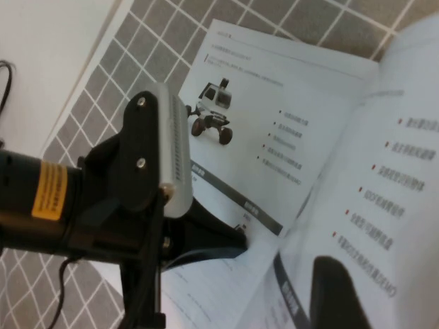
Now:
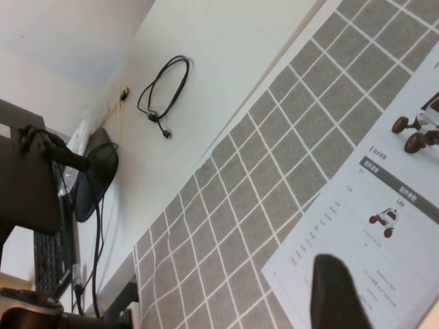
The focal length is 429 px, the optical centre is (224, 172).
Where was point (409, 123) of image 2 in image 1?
[192, 111]
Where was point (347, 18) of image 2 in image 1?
[139, 18]
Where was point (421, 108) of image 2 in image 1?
[199, 97]
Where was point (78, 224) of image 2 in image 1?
out of view
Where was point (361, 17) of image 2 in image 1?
[149, 17]
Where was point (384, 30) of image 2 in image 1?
[167, 29]
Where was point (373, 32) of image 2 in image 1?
[160, 31]
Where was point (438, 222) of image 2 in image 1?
[217, 189]
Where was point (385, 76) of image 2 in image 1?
[172, 71]
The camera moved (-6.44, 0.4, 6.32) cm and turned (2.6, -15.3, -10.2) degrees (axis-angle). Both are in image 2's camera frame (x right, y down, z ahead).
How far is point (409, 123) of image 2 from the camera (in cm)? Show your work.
In image 1: (192, 111)
Lens distortion: small
Without the rotation = (192, 111) rotated by (-2.6, 15.3, 10.2) degrees = (317, 135)
Disparity in x = 317 - 409 = -92 px
Pixels from centre = 317 - 224 = 93 px
Depth = (focal length × move right - pixels from centre × move ahead) / disparity = (429 × (-6.44) - 93 × 6.32) / (-92) = (-2762.76 - 587.76) / (-92) = -3350.52 / (-92) = 36.4 cm
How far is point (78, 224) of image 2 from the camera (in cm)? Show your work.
In image 1: out of view, so can't triangulate
Depth ≈ 92.0 cm
